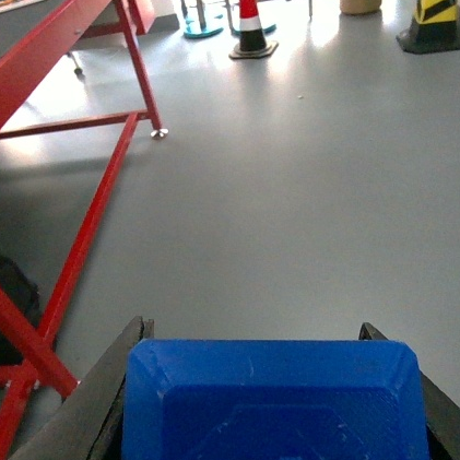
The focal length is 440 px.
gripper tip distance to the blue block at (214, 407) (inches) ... 1.6
